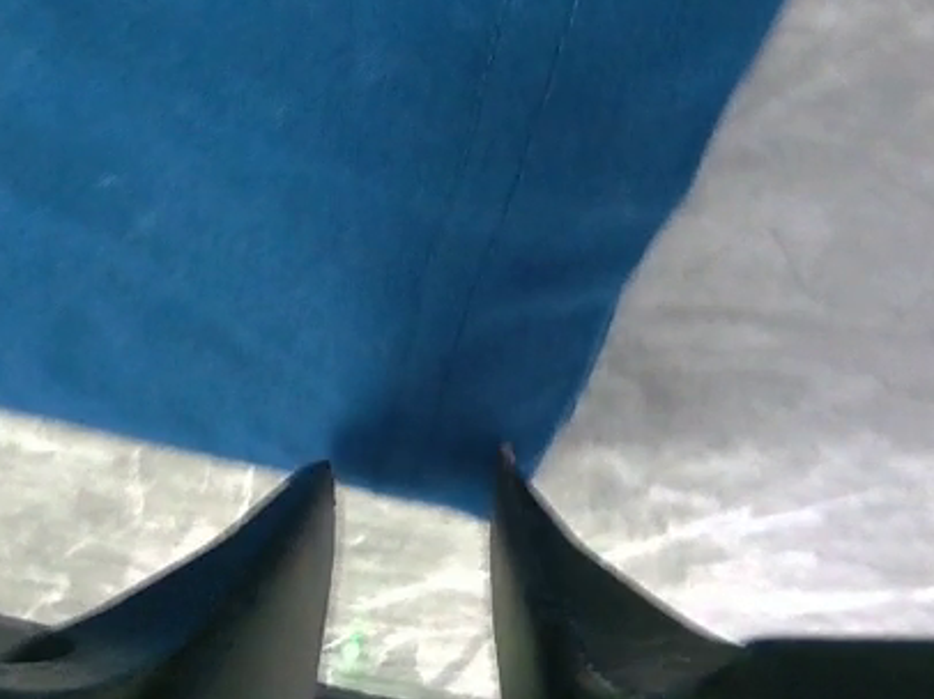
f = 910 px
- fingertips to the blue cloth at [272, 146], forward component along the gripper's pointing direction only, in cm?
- 0.9 cm.
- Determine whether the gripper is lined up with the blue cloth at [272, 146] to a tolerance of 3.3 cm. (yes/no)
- No.
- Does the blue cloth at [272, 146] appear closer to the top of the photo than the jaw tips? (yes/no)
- Yes.
